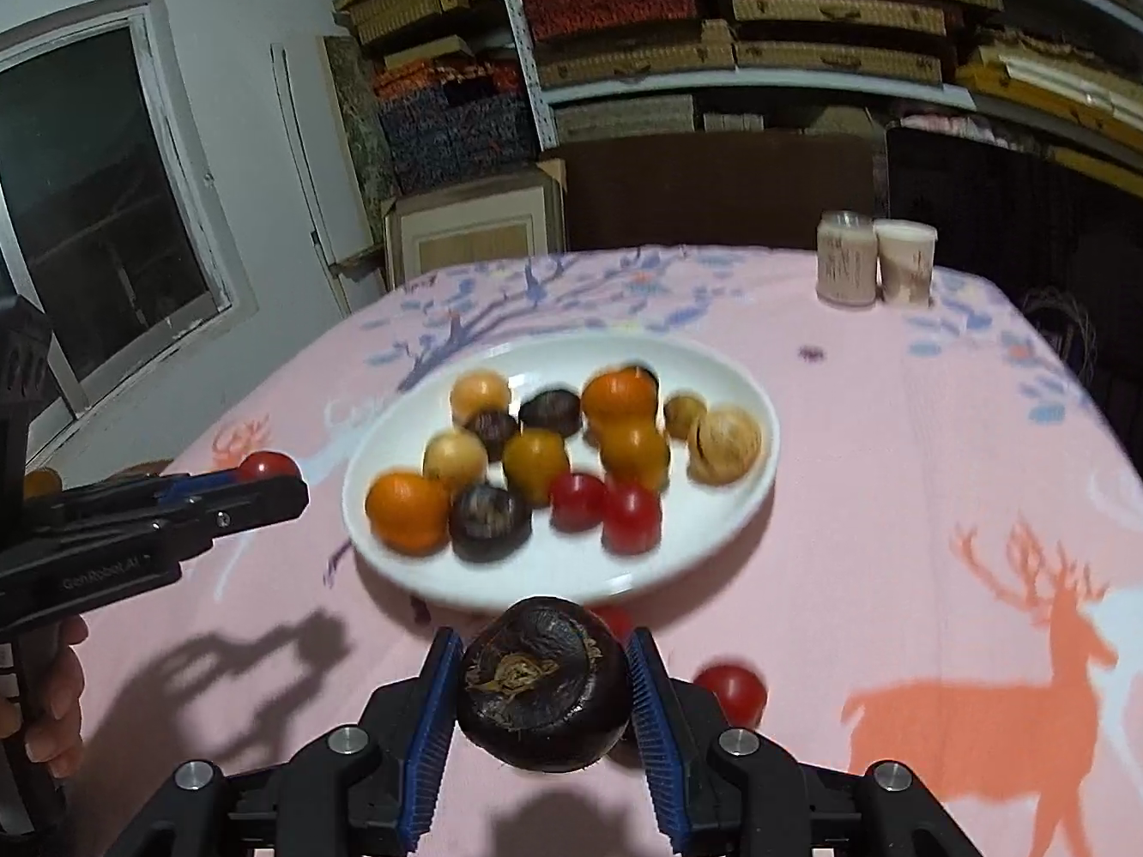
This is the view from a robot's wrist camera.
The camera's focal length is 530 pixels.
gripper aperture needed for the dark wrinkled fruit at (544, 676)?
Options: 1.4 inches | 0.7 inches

1.4 inches

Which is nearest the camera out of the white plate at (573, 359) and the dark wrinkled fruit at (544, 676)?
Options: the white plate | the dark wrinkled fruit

the dark wrinkled fruit

